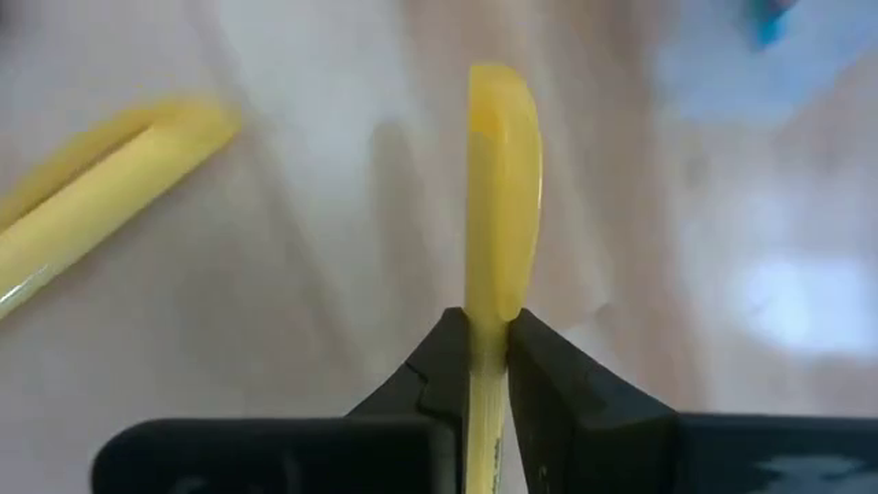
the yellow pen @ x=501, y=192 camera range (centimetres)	9.4
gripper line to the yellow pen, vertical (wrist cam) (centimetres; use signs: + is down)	-3.4
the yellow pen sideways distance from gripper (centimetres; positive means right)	0.2
